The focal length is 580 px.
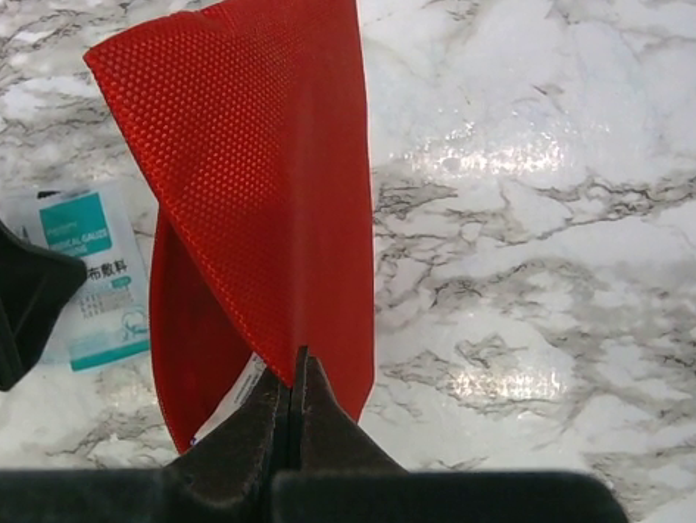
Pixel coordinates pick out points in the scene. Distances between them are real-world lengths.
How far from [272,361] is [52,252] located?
206 millimetres

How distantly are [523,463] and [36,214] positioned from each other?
298mm

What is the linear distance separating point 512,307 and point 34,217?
264mm

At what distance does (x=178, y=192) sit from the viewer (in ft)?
0.331

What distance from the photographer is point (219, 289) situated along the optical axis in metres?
0.107

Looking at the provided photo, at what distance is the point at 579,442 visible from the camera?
0.305m

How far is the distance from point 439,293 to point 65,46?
0.793 feet

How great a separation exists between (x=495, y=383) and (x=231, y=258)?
9.09 inches

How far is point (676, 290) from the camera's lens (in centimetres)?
29.7

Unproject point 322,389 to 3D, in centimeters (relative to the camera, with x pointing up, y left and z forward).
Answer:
(-2.6, 0.5, 11.6)

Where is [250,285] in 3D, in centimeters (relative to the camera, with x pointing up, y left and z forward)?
(-0.5, 1.9, 11.1)

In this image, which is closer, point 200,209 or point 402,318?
point 200,209

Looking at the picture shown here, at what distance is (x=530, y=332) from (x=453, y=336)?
0.039 meters

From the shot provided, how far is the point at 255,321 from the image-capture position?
0.111 meters

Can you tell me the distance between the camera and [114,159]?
0.313 meters

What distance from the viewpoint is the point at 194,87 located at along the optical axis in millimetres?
103

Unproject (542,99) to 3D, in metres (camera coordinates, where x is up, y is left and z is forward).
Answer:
(0.080, -0.097, 0.297)

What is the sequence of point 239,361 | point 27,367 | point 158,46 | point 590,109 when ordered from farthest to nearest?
point 590,109
point 27,367
point 239,361
point 158,46

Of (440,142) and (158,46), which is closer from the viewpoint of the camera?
(158,46)

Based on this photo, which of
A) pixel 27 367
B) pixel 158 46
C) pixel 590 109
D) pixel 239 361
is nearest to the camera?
pixel 158 46

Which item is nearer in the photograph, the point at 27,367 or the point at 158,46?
the point at 158,46

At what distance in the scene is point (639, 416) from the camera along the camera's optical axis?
302 mm

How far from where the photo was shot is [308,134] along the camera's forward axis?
0.444 ft
